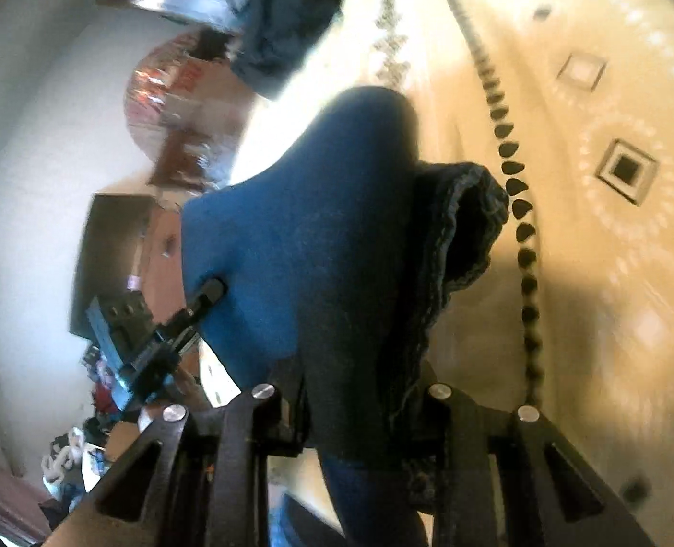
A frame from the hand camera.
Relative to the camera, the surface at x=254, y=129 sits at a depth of 86.6 centimetres.
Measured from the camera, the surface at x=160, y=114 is 141.7 centimetres away.
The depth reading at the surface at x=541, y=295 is 15.5 centimetres.
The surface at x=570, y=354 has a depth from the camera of 13.1 centimetres.
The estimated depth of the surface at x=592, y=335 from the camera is 12.1 centimetres.
